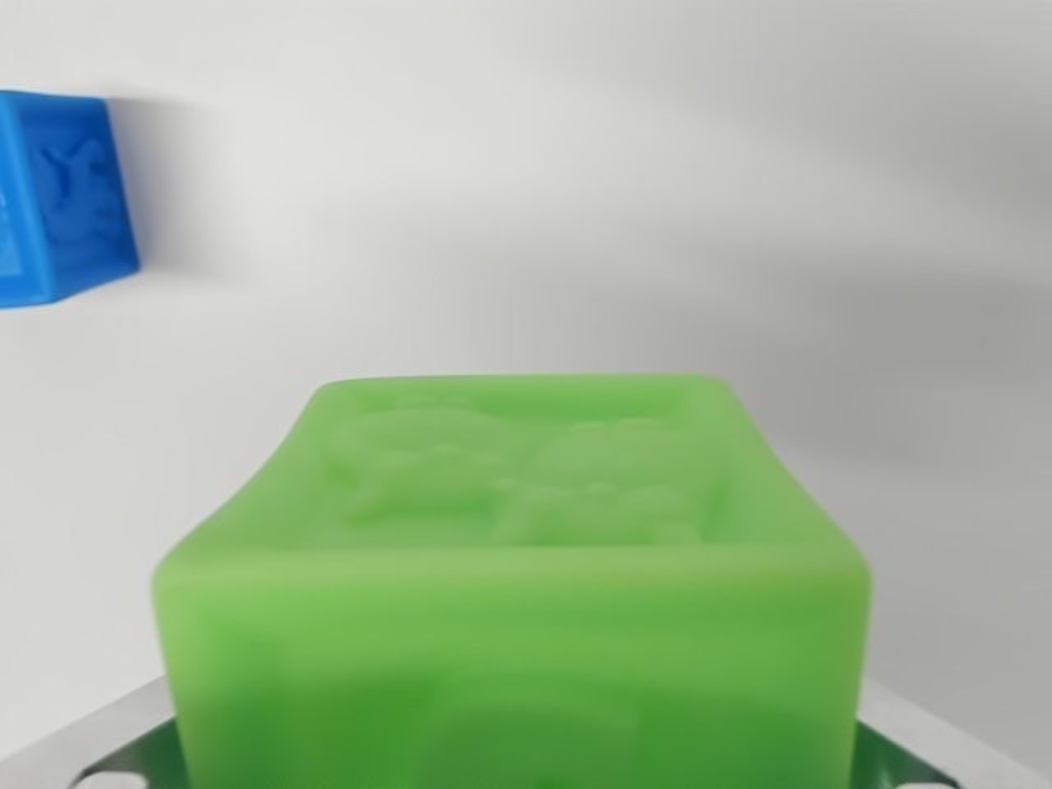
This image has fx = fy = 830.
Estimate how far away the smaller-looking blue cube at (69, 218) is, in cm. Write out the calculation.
True size ~ 5.8 cm
Edge pixels: (69, 97), (69, 295)
Apparent size = 295 - 97 = 198 px
Depth = focal length * true size / apparent size = 830 * 5.8 / 198 = 24.3 cm
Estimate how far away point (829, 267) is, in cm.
26.8
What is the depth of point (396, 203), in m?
0.263
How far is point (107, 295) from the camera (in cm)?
27.2
